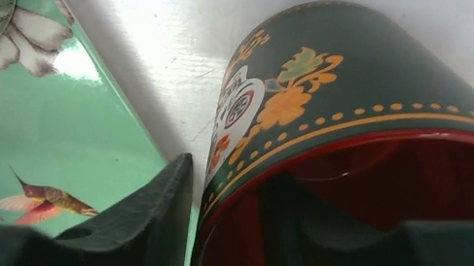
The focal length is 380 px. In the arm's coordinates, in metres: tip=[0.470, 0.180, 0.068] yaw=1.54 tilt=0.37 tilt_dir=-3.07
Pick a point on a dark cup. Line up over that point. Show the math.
Dark cup: pixel (337, 103)
Where the gripper would land: (225, 162)
Offset right in the image ≈ 0.029 m
Offset up in the image ≈ 0.046 m
Image right, in the arm's axes = (cos(yaw), sin(yaw)) = (cos(1.54), sin(1.54)) = (0.031, 1.000)
Image up, in the arm's axes = (-sin(yaw), cos(yaw)) = (-1.000, 0.031)
Move = offset right × image right + offset up × image up = 0.029 × (0.031, 1.000) + 0.046 × (-1.000, 0.031) = (-0.045, 0.030) m
Goal = tip + move = (0.470, 0.180) + (-0.045, 0.030) = (0.425, 0.210) m
Length of the move = √((-0.045)² + 0.030²) = 0.054 m
Lined up to begin with (within 0.02 m)? 0.054 ≥ 0.02, so no
